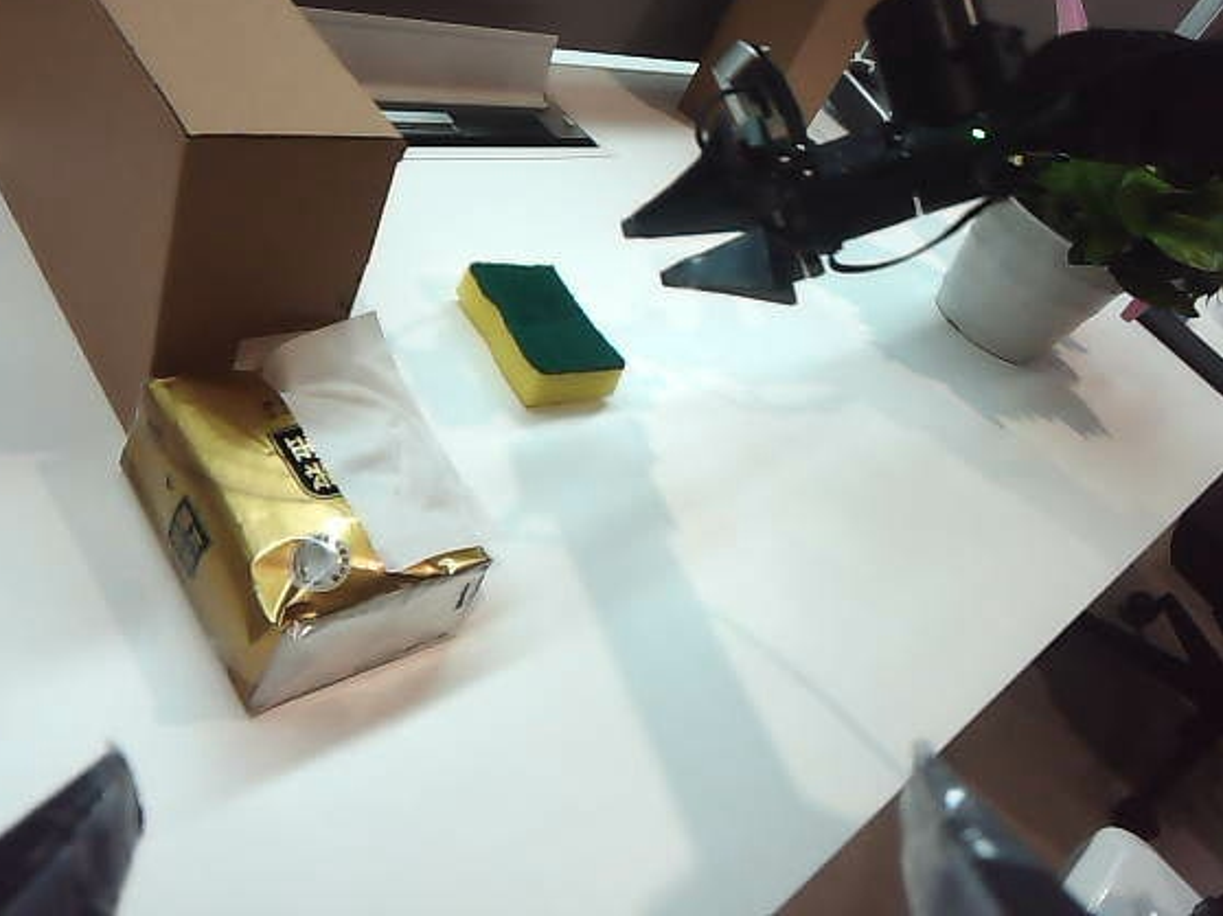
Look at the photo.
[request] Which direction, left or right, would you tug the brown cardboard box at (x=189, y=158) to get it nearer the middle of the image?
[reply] right
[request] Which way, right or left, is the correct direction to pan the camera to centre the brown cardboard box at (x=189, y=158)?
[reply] left
